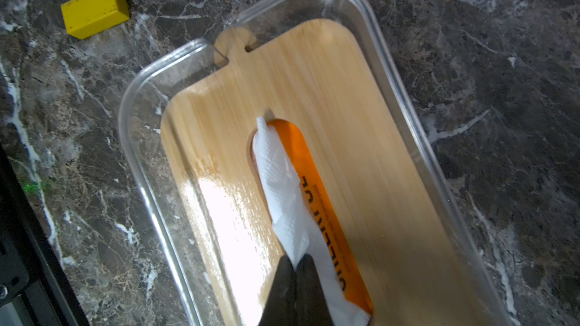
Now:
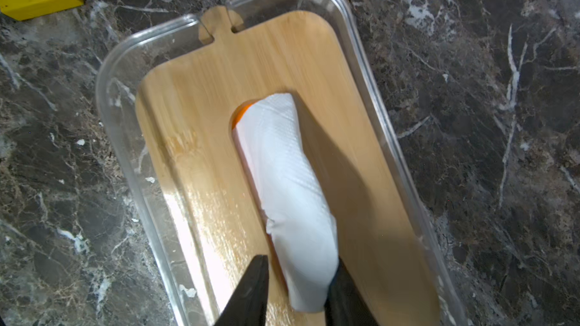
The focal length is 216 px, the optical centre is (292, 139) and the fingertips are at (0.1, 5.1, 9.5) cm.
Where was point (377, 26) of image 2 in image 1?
[421, 8]
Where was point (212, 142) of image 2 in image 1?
[230, 165]
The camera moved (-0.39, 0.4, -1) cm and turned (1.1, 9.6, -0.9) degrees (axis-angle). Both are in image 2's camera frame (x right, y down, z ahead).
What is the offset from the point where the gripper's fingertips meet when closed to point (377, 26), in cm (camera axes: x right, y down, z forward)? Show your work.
In image 1: (421, 8)
Lens distortion: small
Corrected for the turn = (421, 8) rotated by (-1.1, -9.6, 0.9) degrees = (377, 25)
Shift in y = 25 − 26 = -1 px, too small to triangulate
Depth ≈ 21.1 cm
Right of the camera ≈ 8.3 cm
Down from the camera ≈ -10.3 cm
From the fingertips = (right, down, depth) − fingertips = (8.3, -10.3, 21.1) − (0.1, 5.1, 9.5) = (8.2, -15.4, 11.6) cm
Would closing now pinch that exact spot? no
